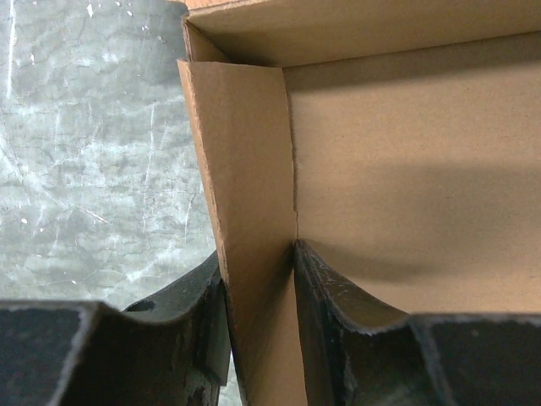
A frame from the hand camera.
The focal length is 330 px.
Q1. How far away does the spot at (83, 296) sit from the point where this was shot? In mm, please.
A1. 199 millimeters

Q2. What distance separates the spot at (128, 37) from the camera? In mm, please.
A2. 140 millimeters

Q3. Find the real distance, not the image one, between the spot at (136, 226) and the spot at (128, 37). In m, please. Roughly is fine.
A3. 0.09 meters

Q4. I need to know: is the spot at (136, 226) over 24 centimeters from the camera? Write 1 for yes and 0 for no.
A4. 0

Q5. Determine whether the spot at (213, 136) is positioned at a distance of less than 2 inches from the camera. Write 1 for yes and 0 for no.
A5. 0

